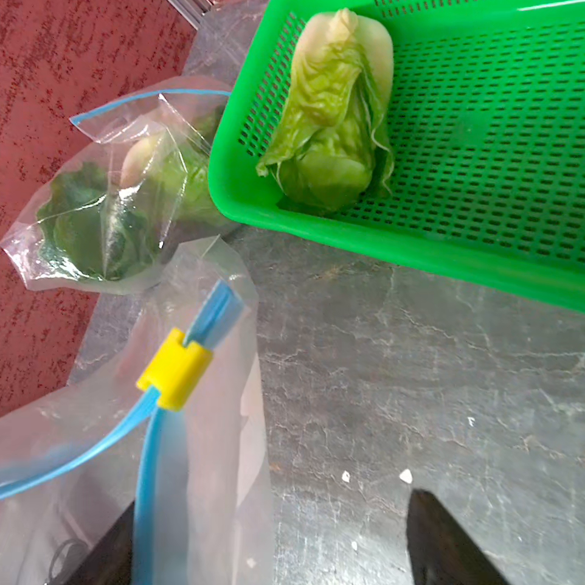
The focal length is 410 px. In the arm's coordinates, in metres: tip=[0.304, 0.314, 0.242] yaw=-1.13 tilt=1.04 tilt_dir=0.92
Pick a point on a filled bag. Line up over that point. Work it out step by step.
Filled bag: at (110, 214)
Where the gripper would land: (499, 494)
Gap right in the picture ≈ -0.259 m
Gap up in the picture ≈ 0.216 m
Picture right, in the arm's axes = (cos(yaw), sin(yaw)) = (cos(-1.13), sin(-1.13)) = (0.427, -0.904)
Picture up, in the arm's axes = (-sin(yaw), cos(yaw)) = (0.904, 0.427)
Move = gap right · picture right + gap up · picture up = -0.259 · (0.427, -0.904) + 0.216 · (0.904, 0.427) = (0.085, 0.326) m
Goal = tip + move = (0.304, 0.314) + (0.085, 0.326) = (0.389, 0.640) m
Length of the move = √(0.085² + 0.326²) = 0.337 m
Lined up before the move (within 0.02 m)? 0.337 ≥ 0.02, so no
